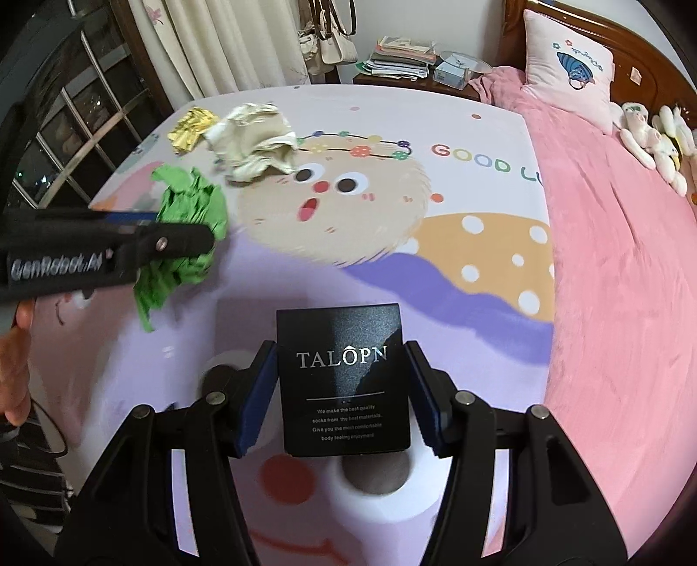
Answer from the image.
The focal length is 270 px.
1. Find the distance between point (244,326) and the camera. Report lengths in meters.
0.164m, roughly.
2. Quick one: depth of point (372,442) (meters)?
I'd estimate 0.093m.
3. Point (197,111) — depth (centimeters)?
The depth is 28.4cm.
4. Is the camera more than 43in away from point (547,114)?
no
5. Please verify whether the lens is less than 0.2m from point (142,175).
no
